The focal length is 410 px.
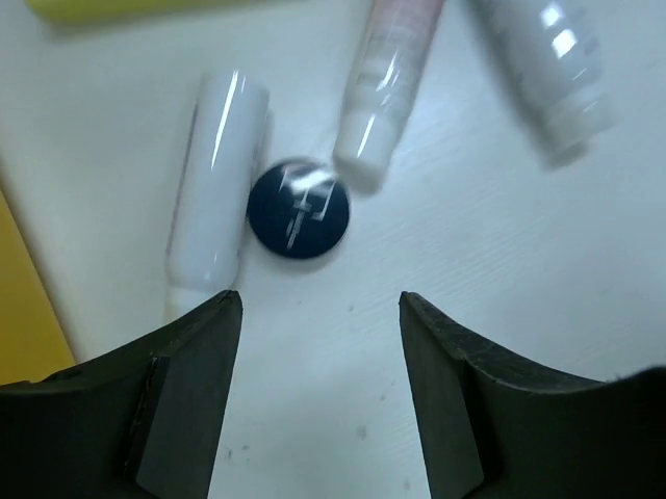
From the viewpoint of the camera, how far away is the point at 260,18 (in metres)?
0.28

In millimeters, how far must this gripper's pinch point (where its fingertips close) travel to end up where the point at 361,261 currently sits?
130

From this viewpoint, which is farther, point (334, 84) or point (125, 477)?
point (334, 84)

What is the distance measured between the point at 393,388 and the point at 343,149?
160 millimetres

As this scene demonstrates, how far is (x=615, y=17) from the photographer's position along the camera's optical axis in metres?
0.28

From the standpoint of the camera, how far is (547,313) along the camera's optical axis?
0.28 metres

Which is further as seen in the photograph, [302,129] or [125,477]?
[302,129]

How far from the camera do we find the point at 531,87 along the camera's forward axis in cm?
25.7

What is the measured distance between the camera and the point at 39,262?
275 millimetres

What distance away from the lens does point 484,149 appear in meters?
0.28

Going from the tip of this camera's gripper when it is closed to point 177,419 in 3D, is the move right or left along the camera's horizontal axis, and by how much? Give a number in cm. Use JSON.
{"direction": "left", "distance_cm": 3.0}

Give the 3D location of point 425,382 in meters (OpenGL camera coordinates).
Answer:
(0.024, -0.035, -0.112)

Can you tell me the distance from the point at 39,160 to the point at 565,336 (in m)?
0.38

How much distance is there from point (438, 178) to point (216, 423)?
0.22 m

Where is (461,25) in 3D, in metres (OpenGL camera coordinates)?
(0.088, 0.161, -0.282)

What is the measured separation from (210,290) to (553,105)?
240mm

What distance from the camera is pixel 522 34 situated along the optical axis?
0.25m

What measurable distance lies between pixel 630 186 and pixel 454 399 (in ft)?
0.90

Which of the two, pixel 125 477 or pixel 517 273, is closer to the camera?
pixel 125 477

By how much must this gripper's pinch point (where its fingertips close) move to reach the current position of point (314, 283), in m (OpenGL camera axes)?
(-0.008, -0.003, -0.127)

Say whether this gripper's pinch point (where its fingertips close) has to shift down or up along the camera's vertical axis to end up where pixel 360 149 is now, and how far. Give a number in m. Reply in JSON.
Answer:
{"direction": "up", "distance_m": 0.079}

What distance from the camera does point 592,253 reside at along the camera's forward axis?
0.28m

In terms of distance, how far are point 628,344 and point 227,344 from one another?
27.6cm

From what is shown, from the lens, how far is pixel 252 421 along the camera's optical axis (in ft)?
0.90

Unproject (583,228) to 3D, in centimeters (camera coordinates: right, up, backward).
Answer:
(17.0, 1.9, -27.8)
